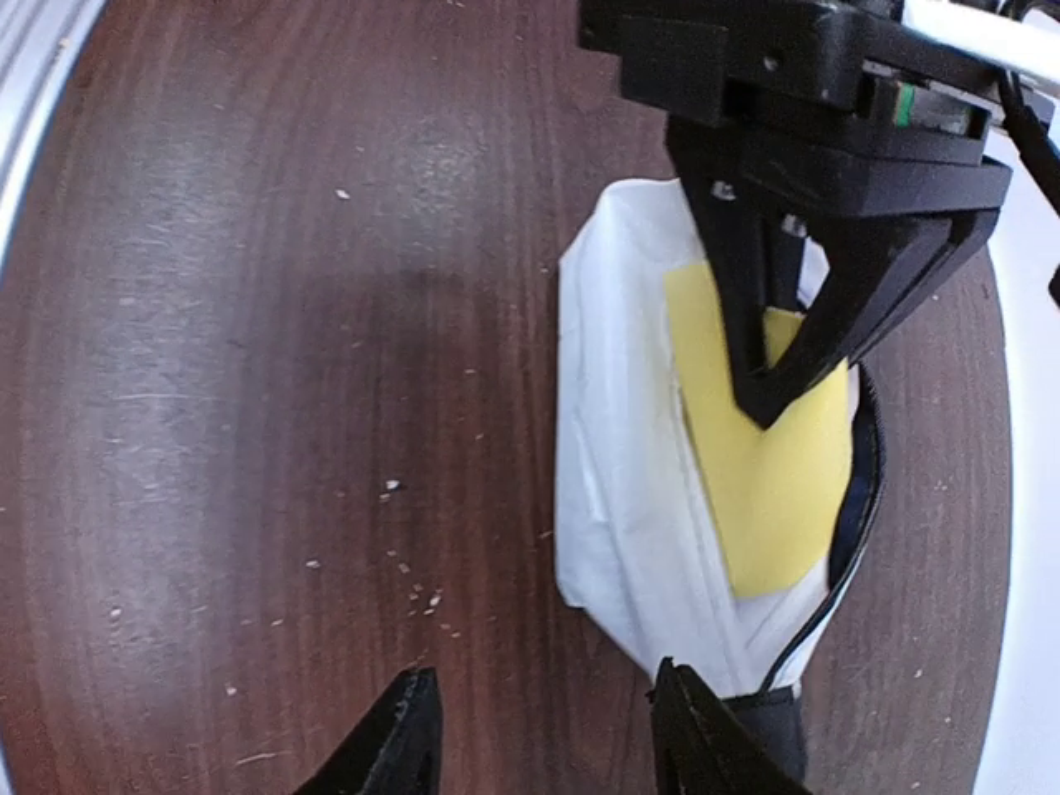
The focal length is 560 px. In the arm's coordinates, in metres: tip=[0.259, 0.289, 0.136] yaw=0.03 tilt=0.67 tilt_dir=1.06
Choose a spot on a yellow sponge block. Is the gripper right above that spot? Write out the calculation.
Yellow sponge block: pixel (774, 481)
Where the gripper would land: (424, 581)
Offset right in the image ≈ 0.070 m
Offset up in the image ≈ 0.038 m
Image right, in the arm's axes = (cos(yaw), sin(yaw)) = (cos(0.03), sin(0.03)) = (1.000, 0.030)
Image up, in the arm's axes = (-sin(yaw), cos(yaw)) = (-0.030, 1.000)
Move = offset right × image right + offset up × image up = 0.070 × (1.000, 0.030) + 0.038 × (-0.030, 1.000) = (0.069, 0.040) m
New position = tip + move = (0.259, 0.289) + (0.069, 0.040) = (0.328, 0.329) m
Length of the move = √(0.069² + 0.040²) = 0.080 m
Lined up (within 0.02 m)? 0.080 ≥ 0.02, so no
